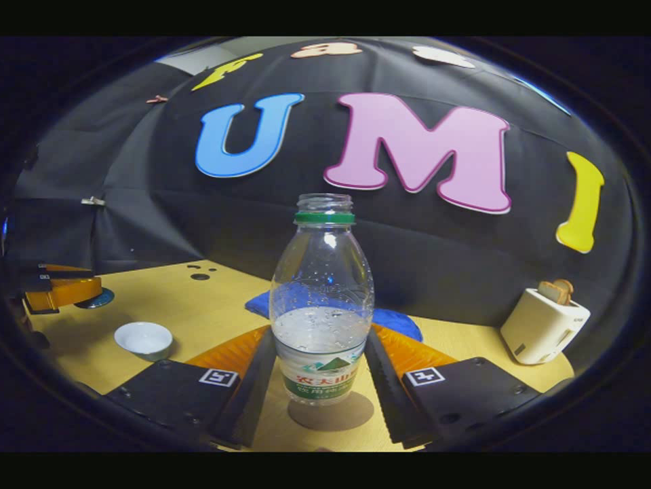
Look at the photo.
The distance between the lens and the spot at 333,229 is 11 cm.
Relative to the camera, the spot at 348,146 sits at a depth of 47 cm.
The spot at 311,96 sits 48 cm from the camera.
The 3D distance between the spot at 333,229 and the spot at 348,146 comes to 44 cm.
